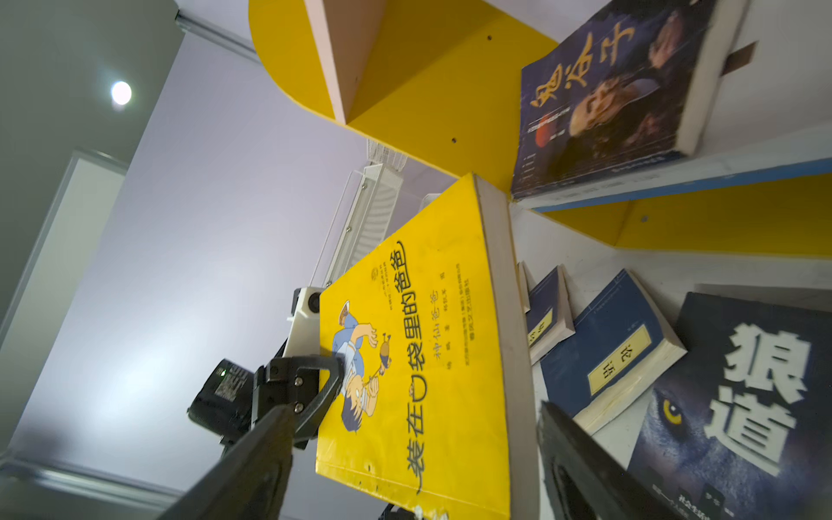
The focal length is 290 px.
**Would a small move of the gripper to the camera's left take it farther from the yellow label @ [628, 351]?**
Yes

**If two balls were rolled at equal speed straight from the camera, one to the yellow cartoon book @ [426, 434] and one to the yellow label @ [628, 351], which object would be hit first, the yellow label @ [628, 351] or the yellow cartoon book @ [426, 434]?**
The yellow cartoon book

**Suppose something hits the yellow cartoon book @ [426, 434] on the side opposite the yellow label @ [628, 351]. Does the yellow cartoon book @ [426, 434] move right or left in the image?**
Right

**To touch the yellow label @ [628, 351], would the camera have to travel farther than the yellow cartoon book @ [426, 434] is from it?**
Yes

